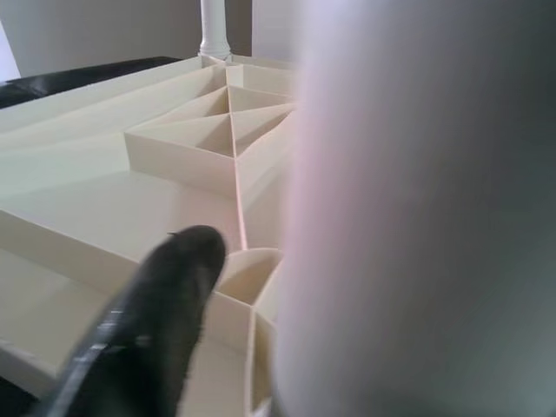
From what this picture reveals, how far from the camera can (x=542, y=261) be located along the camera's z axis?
6.5 cm

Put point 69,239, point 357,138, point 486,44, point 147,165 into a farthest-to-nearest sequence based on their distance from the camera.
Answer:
point 147,165 > point 69,239 > point 357,138 > point 486,44

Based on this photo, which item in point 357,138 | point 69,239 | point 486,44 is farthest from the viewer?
point 69,239

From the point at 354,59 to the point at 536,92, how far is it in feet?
0.09

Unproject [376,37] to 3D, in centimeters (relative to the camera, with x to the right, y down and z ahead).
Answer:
(1.6, -2.7, 5.6)

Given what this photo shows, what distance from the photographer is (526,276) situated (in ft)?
0.22

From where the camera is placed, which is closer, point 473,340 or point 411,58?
point 411,58

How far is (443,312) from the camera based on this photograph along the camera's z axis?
0.237 feet

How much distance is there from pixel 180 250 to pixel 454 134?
0.06 metres

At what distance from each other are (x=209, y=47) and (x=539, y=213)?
1.712 ft

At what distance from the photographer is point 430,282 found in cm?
6.5

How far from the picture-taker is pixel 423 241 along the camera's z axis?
60 millimetres

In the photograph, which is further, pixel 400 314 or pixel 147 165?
pixel 147 165

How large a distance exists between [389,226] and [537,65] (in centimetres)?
3.0

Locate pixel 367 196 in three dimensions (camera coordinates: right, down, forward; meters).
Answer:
(0.016, -0.001, 0.064)

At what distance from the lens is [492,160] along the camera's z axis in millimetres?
53

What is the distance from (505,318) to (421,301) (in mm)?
17

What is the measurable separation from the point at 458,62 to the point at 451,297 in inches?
1.75

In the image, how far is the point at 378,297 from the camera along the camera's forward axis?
7.3cm

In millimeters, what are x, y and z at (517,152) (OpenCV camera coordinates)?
(41, -9, 59)

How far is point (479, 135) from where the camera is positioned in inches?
1.93

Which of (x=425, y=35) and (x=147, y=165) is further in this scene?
(x=147, y=165)

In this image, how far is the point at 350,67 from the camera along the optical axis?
6.5 centimetres
